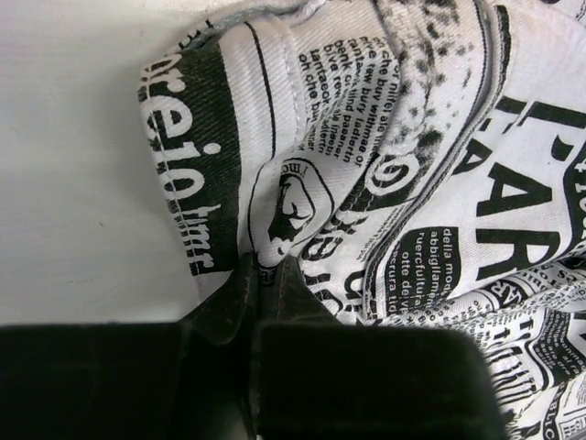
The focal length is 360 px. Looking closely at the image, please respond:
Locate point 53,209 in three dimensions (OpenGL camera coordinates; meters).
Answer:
(-0.076, 0.005, -0.116)

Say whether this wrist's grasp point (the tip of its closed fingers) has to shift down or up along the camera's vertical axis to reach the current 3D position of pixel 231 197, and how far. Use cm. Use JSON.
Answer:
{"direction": "up", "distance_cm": 2.5}

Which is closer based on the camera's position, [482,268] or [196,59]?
[196,59]

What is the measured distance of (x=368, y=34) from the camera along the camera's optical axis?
0.325ft

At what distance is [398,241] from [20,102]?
0.479 feet

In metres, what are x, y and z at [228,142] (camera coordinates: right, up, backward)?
(-0.016, 0.022, -0.097)

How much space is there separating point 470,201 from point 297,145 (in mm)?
105

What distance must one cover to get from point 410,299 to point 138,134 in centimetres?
13.5

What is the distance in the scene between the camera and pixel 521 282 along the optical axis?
0.646ft

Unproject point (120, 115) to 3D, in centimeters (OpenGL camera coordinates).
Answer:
(-5.2, 3.4, -11.2)

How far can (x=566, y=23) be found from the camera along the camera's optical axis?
0.141 metres

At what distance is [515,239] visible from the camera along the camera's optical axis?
0.184 m

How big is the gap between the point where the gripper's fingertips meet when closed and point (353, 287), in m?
0.038

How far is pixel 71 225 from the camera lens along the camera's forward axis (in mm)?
120

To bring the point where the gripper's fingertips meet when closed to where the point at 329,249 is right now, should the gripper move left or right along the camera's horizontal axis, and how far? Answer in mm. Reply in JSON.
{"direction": "right", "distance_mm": 22}

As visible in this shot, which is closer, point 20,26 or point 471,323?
point 20,26

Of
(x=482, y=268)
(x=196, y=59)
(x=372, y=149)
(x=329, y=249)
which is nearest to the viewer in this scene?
(x=196, y=59)

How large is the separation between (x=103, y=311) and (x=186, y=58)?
0.324 ft

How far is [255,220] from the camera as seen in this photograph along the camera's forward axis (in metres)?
0.122

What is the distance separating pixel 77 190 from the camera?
0.116 meters

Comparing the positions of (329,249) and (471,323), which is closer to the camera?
(329,249)

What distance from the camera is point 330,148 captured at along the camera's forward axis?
114mm

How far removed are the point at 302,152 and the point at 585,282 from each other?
20.9cm

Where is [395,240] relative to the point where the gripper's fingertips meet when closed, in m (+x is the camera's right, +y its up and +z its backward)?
(0.053, 0.009, -0.008)

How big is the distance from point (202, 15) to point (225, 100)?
38 mm

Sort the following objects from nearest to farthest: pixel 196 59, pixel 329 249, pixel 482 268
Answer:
pixel 196 59, pixel 329 249, pixel 482 268

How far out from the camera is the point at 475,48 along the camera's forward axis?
114mm
